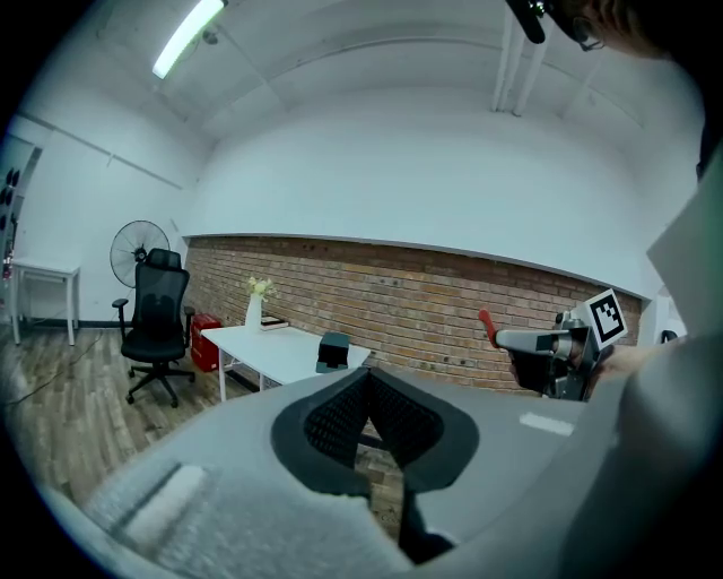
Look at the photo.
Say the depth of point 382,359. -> Approx. 1.039 meters.
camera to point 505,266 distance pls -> Approx. 0.887 meters.
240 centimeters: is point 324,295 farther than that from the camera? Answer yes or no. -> No.
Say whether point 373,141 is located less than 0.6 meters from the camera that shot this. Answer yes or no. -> No.
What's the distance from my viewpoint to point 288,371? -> Approx. 0.602 meters.
